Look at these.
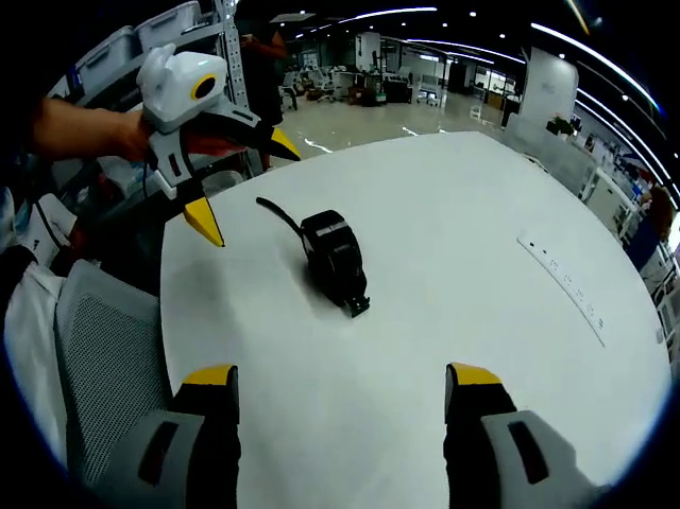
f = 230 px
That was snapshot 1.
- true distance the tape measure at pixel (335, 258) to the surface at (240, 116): 18.9 cm
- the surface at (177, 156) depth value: 14.4 cm
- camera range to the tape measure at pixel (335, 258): 21.4 cm
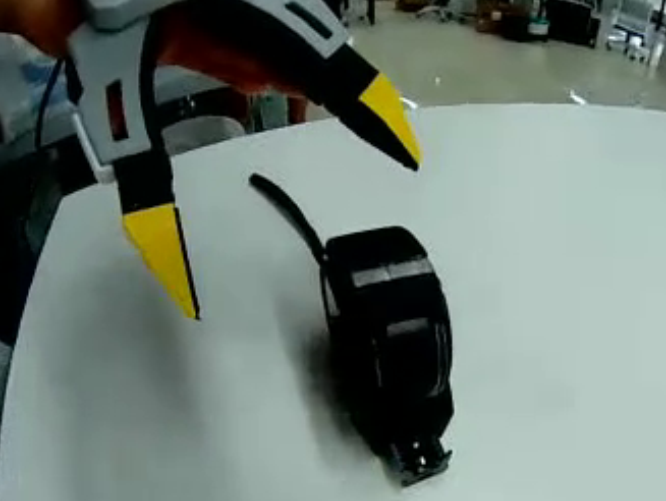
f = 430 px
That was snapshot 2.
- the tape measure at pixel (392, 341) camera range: 16.0 cm
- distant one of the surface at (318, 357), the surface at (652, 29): The surface at (652, 29)
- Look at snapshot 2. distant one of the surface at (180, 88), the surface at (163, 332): The surface at (180, 88)
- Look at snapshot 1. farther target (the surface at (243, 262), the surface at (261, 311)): The surface at (243, 262)
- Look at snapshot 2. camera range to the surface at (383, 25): 417.2 cm
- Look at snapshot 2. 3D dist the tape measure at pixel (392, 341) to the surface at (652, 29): 624.9 cm
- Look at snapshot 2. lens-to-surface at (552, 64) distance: 335.5 cm
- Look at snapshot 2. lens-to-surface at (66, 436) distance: 20.6 cm
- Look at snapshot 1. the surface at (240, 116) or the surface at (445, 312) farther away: The surface at (445, 312)
